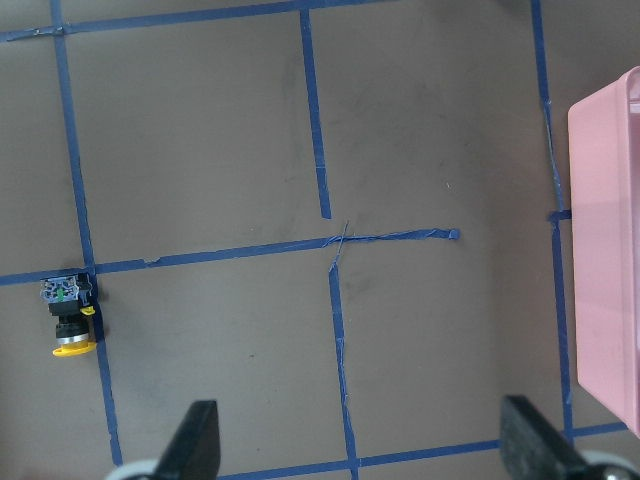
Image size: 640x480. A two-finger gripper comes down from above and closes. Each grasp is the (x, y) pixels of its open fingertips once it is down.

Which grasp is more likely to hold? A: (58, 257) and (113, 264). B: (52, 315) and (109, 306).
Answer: B

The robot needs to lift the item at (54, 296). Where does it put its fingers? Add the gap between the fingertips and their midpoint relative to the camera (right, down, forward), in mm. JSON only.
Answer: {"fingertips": [[50, 322], [115, 311]], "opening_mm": 65, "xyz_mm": [-237, 74, 461]}

